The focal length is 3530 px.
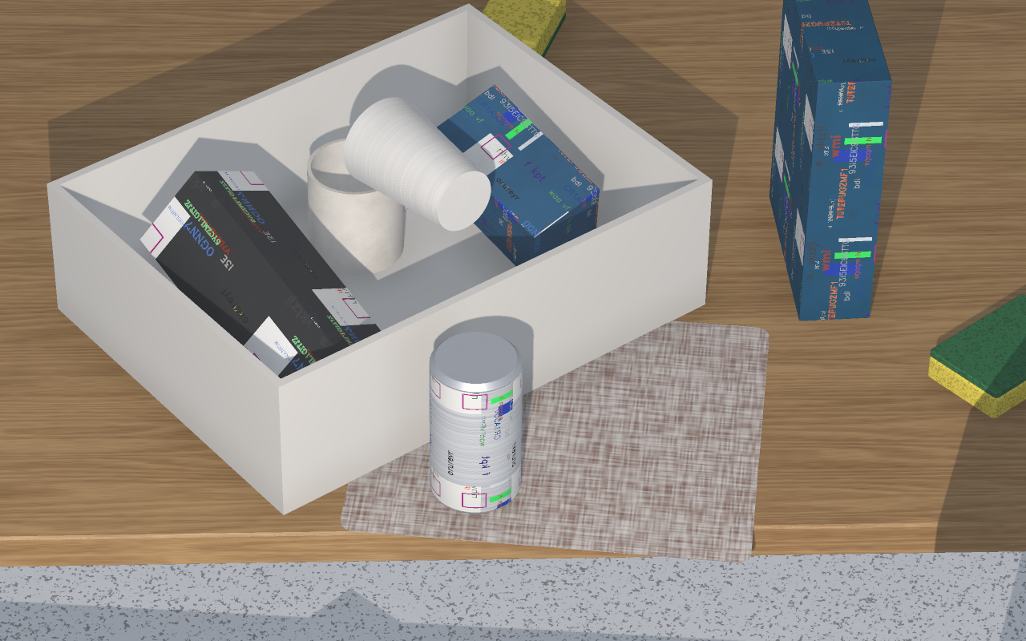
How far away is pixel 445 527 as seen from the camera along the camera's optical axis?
8.309 feet

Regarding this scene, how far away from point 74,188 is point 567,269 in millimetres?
379

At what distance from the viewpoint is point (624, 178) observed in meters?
2.746

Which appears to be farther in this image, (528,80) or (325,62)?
(325,62)

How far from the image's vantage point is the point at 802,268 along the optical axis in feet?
8.830

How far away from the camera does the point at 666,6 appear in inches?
120.40

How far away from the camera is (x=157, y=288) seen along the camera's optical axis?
100.89 inches

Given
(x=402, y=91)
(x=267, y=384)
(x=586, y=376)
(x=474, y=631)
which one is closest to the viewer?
(x=267, y=384)

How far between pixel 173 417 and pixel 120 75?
449 millimetres

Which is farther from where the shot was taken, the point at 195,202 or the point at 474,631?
the point at 474,631

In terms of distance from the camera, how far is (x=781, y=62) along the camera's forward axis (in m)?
2.750

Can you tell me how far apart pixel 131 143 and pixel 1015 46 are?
75.7 cm

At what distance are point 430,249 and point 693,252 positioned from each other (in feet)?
0.726

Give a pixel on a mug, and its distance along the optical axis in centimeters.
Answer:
(350, 216), 271.9 centimeters

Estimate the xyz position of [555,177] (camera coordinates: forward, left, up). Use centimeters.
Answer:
(271.2, -3.2, 11.0)

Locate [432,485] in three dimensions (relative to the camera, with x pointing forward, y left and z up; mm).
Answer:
(2551, 58, -120)

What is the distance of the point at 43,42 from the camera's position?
3.006 m

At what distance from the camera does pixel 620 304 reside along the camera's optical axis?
266.8cm

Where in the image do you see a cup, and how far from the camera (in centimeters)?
(415, 164), 263.8 centimeters
